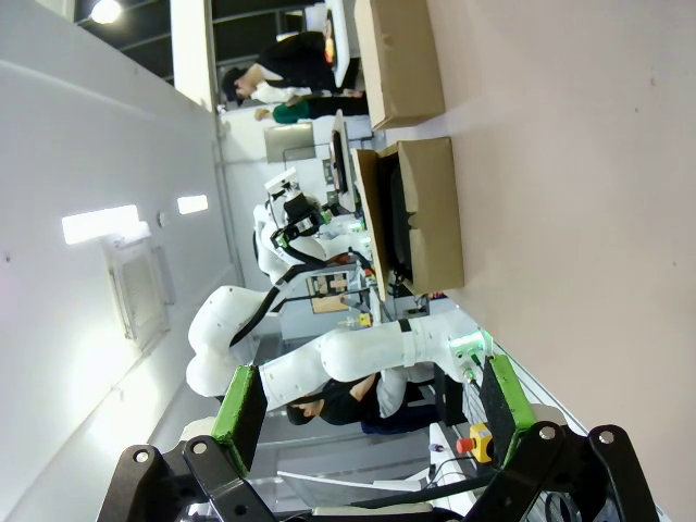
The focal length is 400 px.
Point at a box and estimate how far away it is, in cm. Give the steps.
Location: (426, 162)
Edges: (400, 141), (427, 292)
Apparent size = sqrt((427 - 400)^2 + (292 - 141)^2) = 153 px
True size ≈ 23.6 cm
Depth = focal length * true size / apparent size = 400 * 23.6 / 153 = 61.7 cm
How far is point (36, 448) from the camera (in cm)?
134.3
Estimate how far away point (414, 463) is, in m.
3.424
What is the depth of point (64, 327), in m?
1.819
